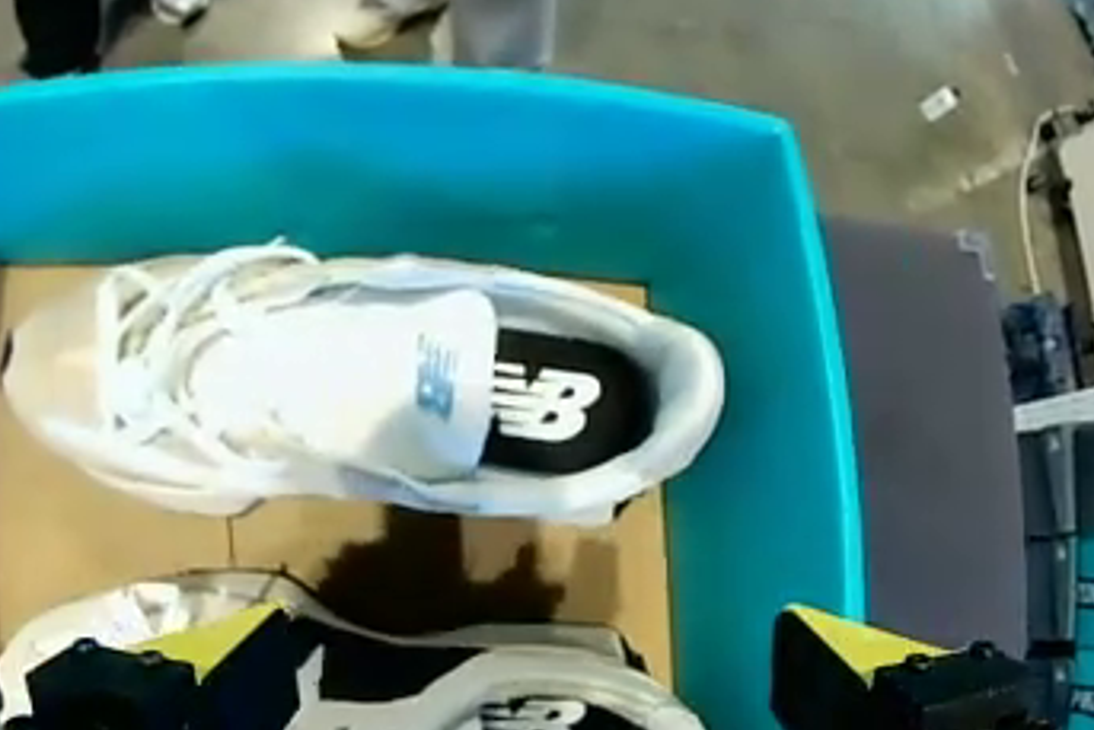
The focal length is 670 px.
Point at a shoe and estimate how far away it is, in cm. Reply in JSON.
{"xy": [234, 377], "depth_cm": 20.0}
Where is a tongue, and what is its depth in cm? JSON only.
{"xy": [377, 377], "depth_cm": 20.5}
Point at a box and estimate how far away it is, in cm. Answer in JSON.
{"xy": [562, 176], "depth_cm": 25.3}
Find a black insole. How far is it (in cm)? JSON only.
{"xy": [575, 403], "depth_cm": 26.2}
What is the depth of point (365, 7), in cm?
116.0
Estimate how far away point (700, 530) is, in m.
0.296
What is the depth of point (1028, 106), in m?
1.910
